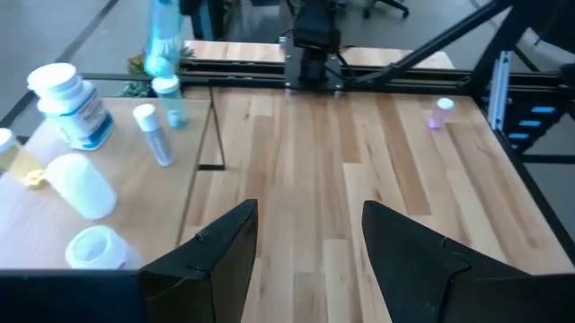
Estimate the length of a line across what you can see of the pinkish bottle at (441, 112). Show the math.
True size ≈ 6.5 cm
Opposite edges: (433, 128), (448, 99)
Size in the image = √((448 − 433)² + (128 − 99)²) = 33 px
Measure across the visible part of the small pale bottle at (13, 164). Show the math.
True size ≈ 2.9 cm
Opposite edges: (5, 172), (27, 152)
Size in the image = √((27 − 5)² + (172 − 152)²) = 30 px
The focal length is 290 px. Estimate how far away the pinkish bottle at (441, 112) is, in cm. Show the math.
Distance from the camera = focal length × true size ÷ size in the image = 290 × 6.5 ÷ 33 = 57.1 cm
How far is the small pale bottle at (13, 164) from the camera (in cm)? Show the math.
Distance from the camera = focal length × true size ÷ size in the image = 290 × 2.9 ÷ 30 = 28.0 cm
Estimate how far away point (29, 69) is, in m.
2.053
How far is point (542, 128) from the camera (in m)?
0.705
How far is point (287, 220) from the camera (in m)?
0.445
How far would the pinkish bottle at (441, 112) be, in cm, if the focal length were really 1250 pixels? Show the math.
Distance from the camera = focal length × true size ÷ size in the image = 1250 × 6.5 ÷ 33 = 246.2 cm
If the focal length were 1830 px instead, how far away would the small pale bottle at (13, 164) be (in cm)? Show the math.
Distance from the camera = focal length × true size ÷ size in the image = 1830 × 2.9 ÷ 30 = 176.9 cm
